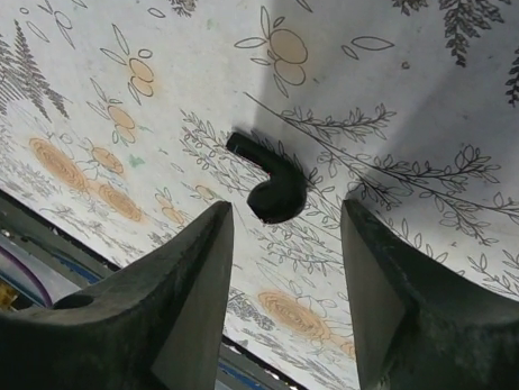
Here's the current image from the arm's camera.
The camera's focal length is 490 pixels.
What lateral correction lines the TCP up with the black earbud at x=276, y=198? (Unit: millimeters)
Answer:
3mm left
